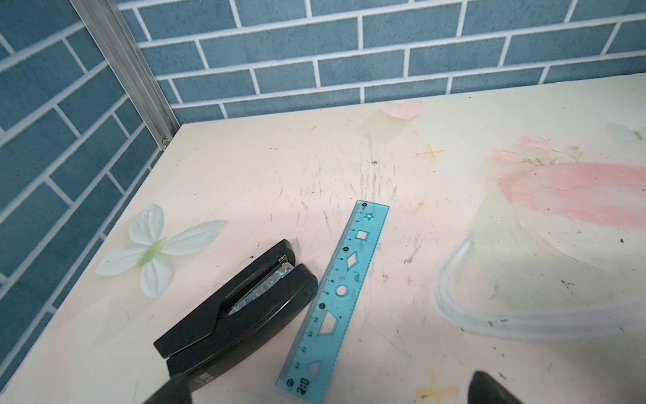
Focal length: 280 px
With pixel (525,300) set to zero depth, pixel (514,128) sits at thirteen centimetres.
With pixel (444,268) set to zero depth, pixel (49,46) sits at eleven centimetres.
With pixel (72,342) set to zero depth, pixel (384,142) sits at eleven centimetres.
